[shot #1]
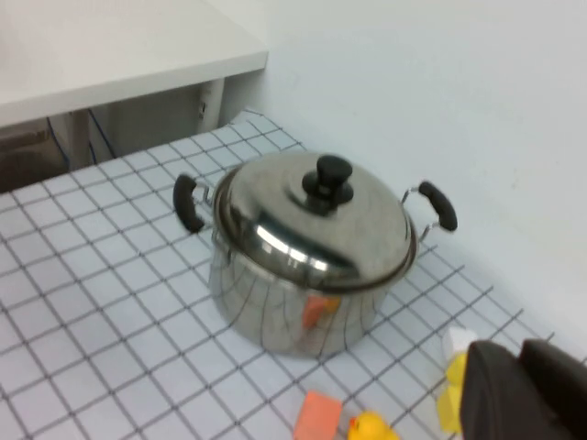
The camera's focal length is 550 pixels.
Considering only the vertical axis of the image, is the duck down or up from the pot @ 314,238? down
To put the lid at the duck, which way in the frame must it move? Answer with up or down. down
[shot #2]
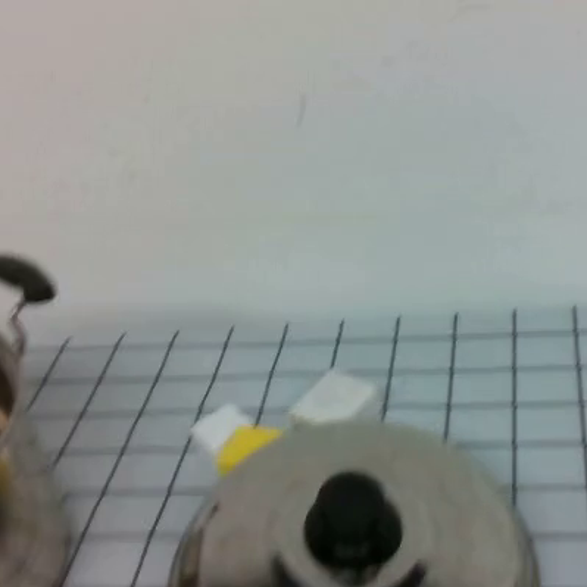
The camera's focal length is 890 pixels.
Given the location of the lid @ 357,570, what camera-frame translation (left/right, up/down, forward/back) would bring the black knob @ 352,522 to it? right by 0.1 inches / down by 1.1 inches / forward by 0.6 inches
